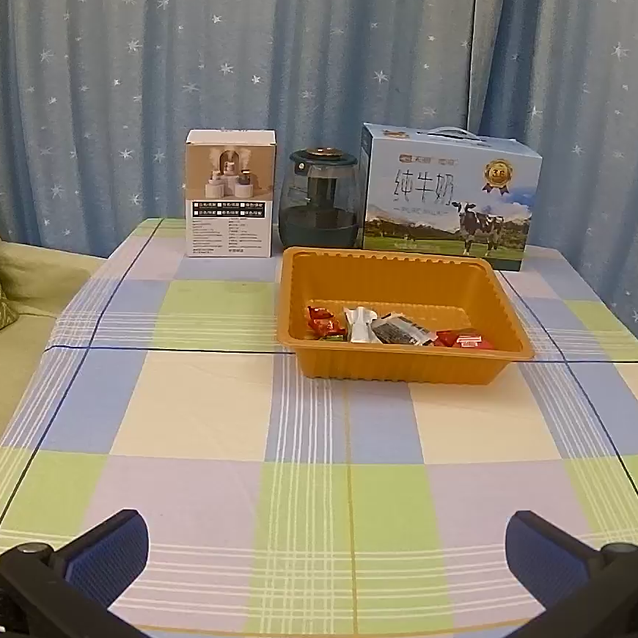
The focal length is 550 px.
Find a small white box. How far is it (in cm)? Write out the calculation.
Location: (229, 164)
Endpoints: (185, 193), (273, 193)
Size in the image = 273 − 185 = 88 px
Real size ≈ 13.2 cm
Distance = focal length × real size ÷ size in the image = 550 × 13.2 ÷ 88 = 82.5 cm
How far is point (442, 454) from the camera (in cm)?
52.0
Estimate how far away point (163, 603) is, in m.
0.37
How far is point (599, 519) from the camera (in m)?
0.45
